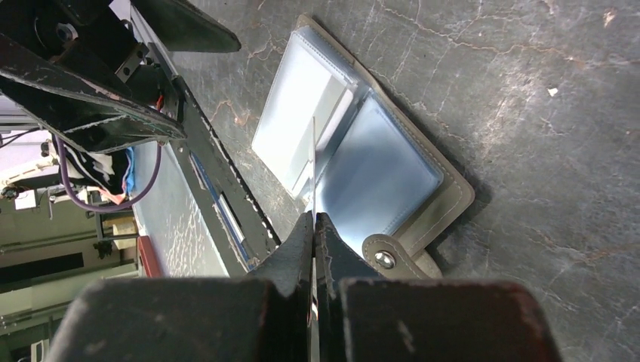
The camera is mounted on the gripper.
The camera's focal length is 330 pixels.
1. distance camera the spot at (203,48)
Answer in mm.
255
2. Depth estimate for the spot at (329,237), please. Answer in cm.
10.9
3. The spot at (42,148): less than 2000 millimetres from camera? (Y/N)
Y
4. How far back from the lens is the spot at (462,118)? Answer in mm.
140
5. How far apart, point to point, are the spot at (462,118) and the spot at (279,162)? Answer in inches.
5.0
